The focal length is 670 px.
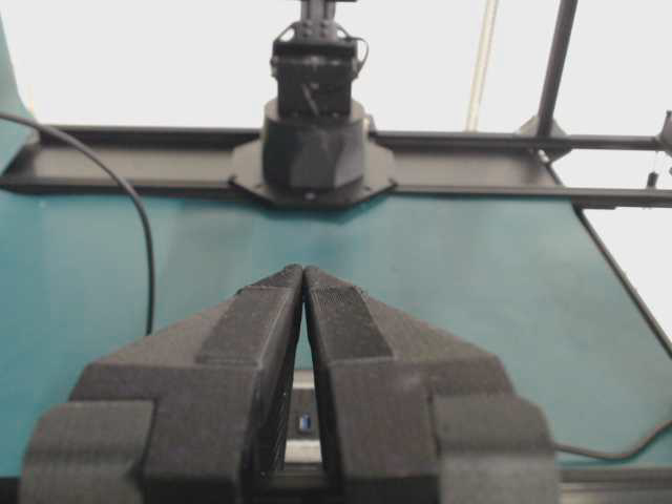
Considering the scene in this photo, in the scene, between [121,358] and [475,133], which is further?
[475,133]

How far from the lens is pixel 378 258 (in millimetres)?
662

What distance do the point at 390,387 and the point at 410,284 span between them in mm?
568

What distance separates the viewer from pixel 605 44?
1.02 m

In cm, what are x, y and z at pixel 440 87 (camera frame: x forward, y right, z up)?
(114.2, 19.9, 27.4)

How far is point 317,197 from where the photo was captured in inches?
29.03

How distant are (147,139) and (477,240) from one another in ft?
1.53

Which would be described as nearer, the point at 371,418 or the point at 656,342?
the point at 371,418

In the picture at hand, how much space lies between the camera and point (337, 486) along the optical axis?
0.196ft

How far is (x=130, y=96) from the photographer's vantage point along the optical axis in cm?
113.3

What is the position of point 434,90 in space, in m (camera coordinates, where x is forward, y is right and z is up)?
(1.146, 0.189, 0.270)

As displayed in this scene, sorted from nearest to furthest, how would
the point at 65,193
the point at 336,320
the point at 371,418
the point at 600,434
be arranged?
the point at 371,418 < the point at 336,320 < the point at 600,434 < the point at 65,193

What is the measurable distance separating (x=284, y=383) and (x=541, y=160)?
0.84 meters

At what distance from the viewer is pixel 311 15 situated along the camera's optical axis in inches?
26.76

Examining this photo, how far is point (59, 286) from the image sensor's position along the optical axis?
0.62 meters

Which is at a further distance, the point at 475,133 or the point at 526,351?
the point at 475,133

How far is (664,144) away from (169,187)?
2.190ft

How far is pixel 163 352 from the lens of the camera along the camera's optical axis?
7.3 cm

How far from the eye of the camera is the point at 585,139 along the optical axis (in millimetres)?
920

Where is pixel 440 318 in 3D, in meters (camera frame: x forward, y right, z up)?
(0.584, 0.102, -0.062)

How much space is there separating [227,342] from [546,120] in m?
0.93

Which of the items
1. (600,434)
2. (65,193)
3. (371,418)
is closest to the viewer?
(371,418)

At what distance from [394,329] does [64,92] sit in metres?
1.16
